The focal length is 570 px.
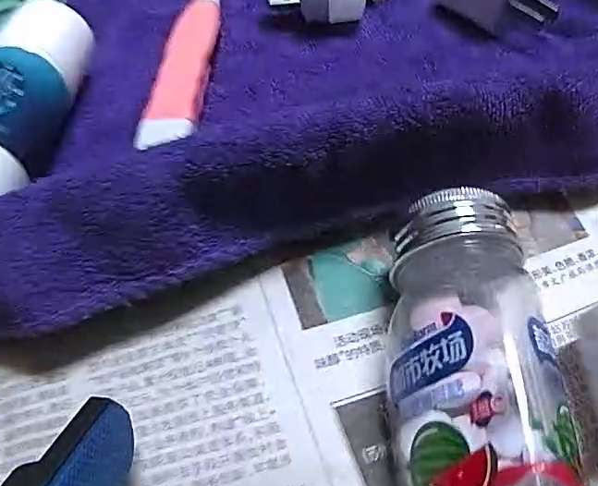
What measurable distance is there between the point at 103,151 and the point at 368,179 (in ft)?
0.283

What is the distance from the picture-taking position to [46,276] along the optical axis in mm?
125

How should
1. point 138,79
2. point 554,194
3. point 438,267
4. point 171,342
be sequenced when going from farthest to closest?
point 138,79 > point 554,194 > point 171,342 > point 438,267

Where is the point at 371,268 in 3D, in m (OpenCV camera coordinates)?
(0.019, 0.007, 0.149)

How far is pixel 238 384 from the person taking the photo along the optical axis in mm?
133

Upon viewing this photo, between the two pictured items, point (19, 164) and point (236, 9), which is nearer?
point (19, 164)

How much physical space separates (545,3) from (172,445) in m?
0.194

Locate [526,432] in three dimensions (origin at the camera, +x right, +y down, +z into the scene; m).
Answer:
(0.039, 0.033, 0.089)

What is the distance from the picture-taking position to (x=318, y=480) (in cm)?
12.0

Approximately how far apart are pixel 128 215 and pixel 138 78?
84 millimetres

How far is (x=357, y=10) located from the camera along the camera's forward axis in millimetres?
195

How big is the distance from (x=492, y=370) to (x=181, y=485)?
74mm

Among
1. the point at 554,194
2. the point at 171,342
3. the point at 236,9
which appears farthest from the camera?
the point at 236,9

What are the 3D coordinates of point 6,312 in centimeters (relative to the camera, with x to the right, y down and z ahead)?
(-7.1, 1.7, 12.4)

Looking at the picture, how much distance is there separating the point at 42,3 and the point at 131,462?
0.472ft

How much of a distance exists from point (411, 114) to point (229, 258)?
5.6cm

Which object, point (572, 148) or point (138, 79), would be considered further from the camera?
point (138, 79)

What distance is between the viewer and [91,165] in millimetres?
123

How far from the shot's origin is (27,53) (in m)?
0.152

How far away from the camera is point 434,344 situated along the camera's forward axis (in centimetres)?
10.8

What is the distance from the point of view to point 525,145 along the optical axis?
0.469ft

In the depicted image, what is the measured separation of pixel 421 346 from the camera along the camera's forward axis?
112 millimetres

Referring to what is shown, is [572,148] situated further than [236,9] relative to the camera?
No
